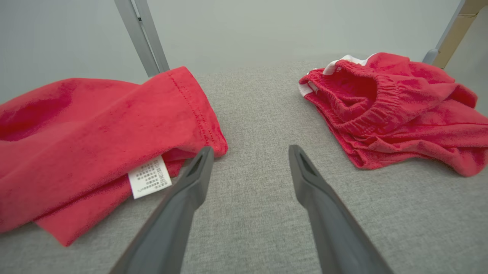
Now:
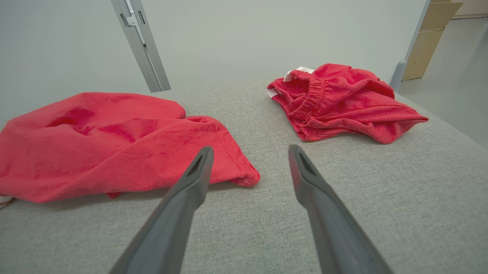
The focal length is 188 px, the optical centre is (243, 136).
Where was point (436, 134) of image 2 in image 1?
out of view
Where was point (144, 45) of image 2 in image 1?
[139, 18]
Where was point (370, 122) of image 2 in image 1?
[454, 147]
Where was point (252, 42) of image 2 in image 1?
[267, 19]
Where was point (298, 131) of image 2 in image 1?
[350, 153]
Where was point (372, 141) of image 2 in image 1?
[450, 172]
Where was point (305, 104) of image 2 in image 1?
[367, 115]
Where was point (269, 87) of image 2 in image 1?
[302, 82]
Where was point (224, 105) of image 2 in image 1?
[240, 103]
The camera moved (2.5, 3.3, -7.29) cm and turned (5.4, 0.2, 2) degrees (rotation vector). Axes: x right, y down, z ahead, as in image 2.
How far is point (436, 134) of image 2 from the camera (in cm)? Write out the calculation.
Match in image 1: out of view, so can't triangulate
Depth ~ 23.2 cm
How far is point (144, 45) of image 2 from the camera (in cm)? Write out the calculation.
Match in image 1: (139, 18)
Lens distortion: small
With the camera's turn undone = (139, 18) rotated by (-5.4, -0.2, -2) degrees = (140, 45)
Parallax in x = 140 - 144 = -4 px, too small to triangulate
Depth ~ 60.4 cm
